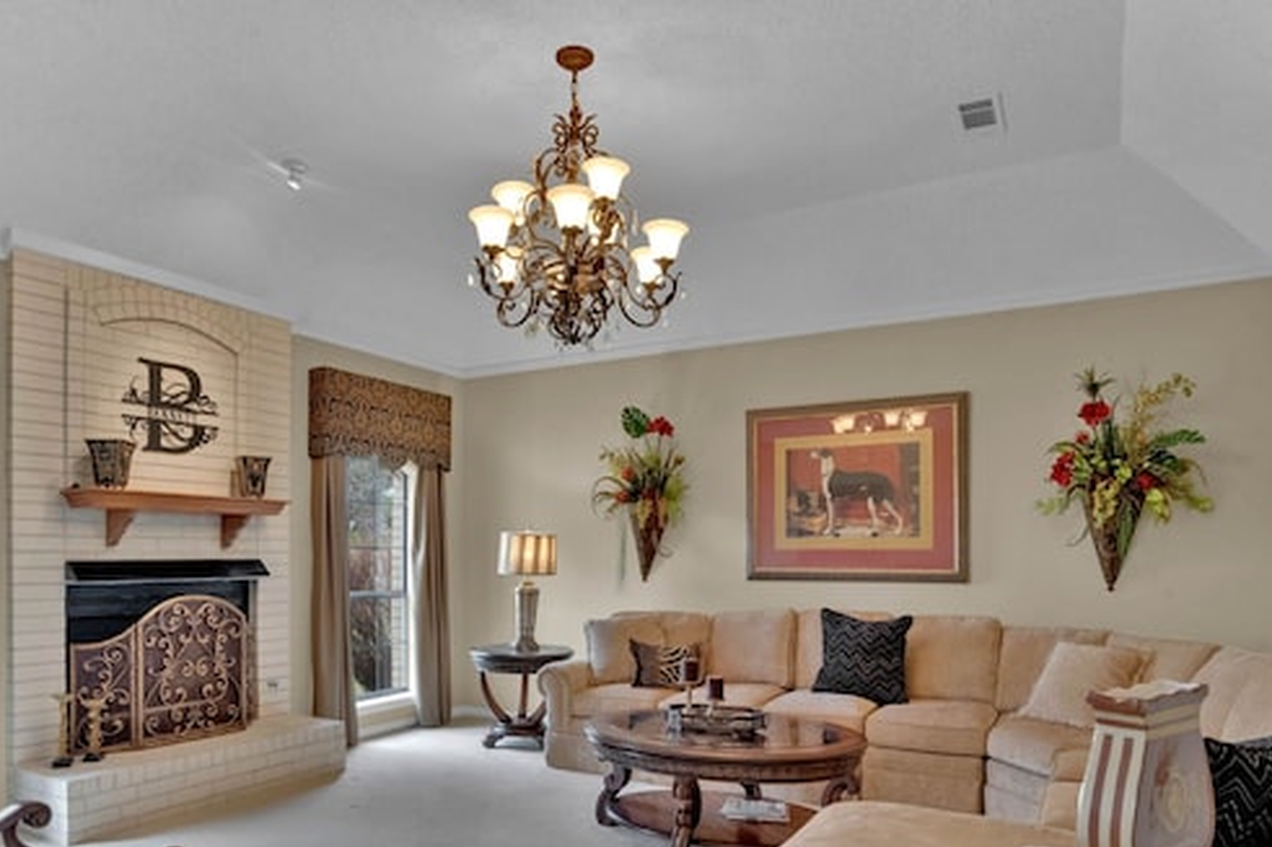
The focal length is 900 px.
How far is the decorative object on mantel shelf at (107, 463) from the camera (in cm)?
437.1
